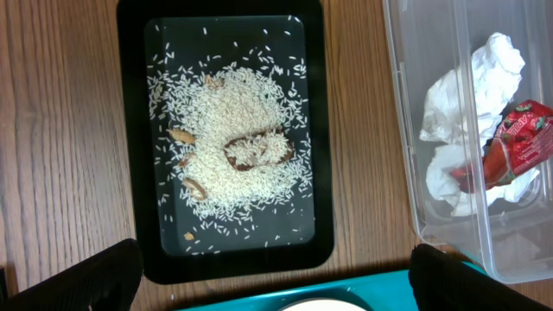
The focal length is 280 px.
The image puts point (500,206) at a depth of 34 centimetres.
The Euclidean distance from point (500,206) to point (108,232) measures 45 centimetres.
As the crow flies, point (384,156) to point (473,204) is 11 centimetres.
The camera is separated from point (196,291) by 30 centimetres.
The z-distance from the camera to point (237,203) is 30 centimetres.
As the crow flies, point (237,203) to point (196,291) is 11 centimetres.
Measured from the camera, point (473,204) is 23 centimetres away.
